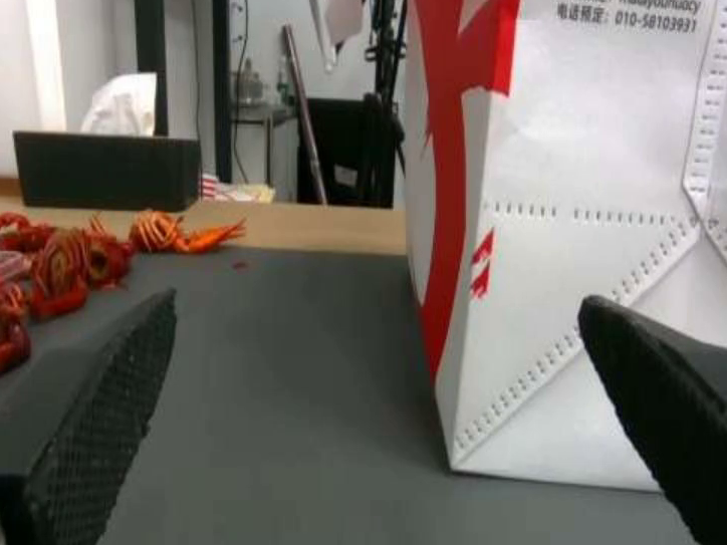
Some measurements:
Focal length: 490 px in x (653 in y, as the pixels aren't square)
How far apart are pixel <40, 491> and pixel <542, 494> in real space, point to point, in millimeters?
208 millimeters

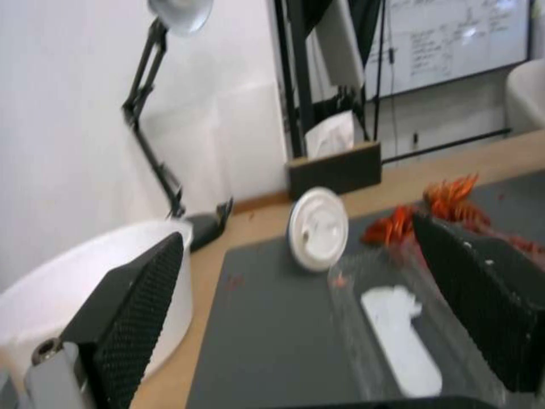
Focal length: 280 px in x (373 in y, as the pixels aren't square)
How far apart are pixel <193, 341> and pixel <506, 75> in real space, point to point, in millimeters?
3635 millimeters

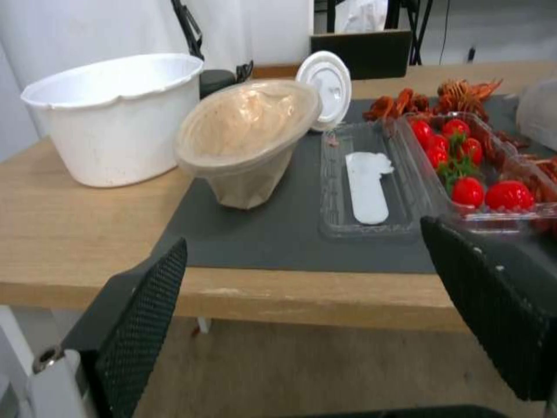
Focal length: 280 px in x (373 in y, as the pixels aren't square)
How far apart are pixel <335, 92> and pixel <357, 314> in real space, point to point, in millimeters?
288 millimeters

